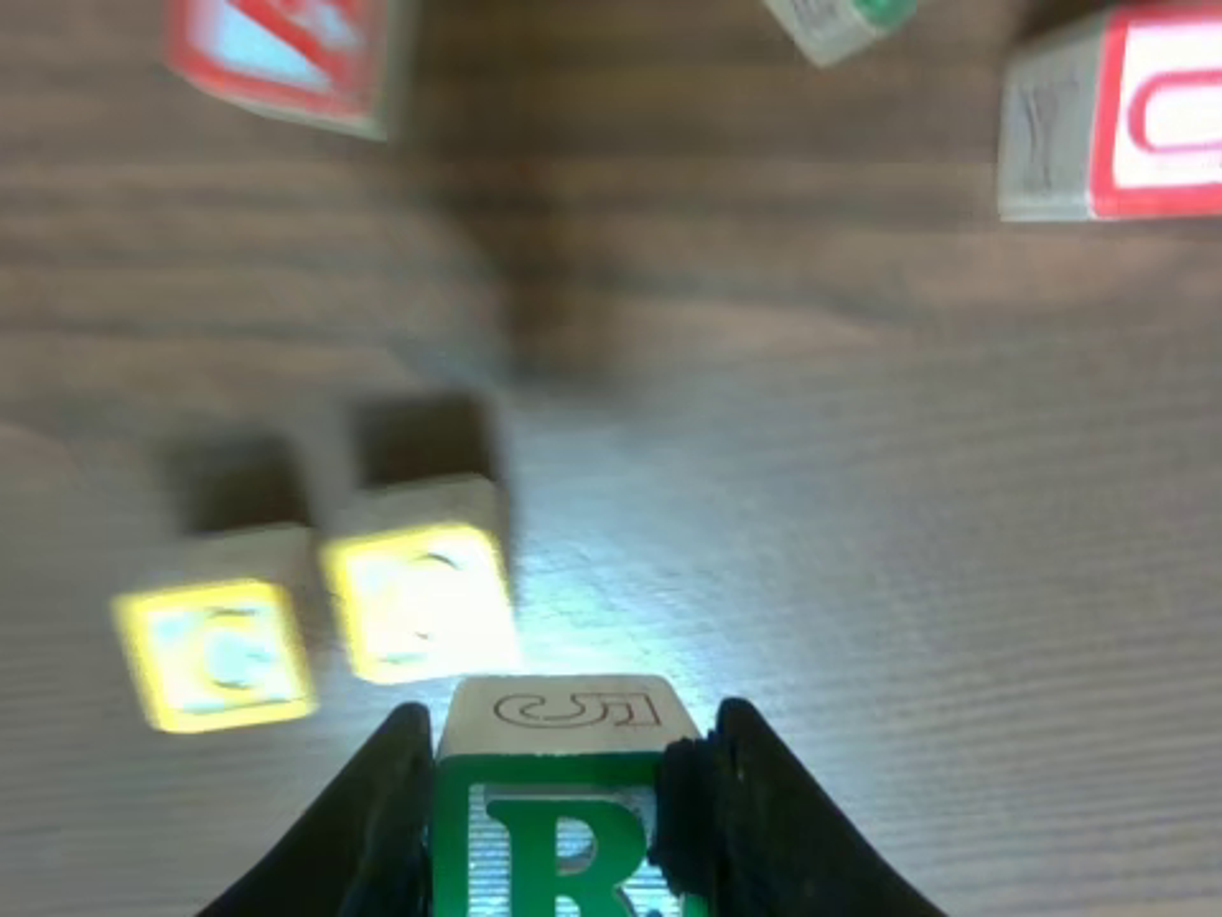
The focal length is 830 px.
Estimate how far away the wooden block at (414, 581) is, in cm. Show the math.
Physical size ≈ 3.3 cm
Edges: (332, 591), (504, 571)
Size in pixels = sqrt((504 - 332)^2 + (591 - 571)^2) = 173 px
Distance from the camera = focal length * physical size / size in pixels = 830 * 3.3 / 173 = 15.8 cm
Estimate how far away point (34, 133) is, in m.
0.16
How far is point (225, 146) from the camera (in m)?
0.16
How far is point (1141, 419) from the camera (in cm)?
18.1
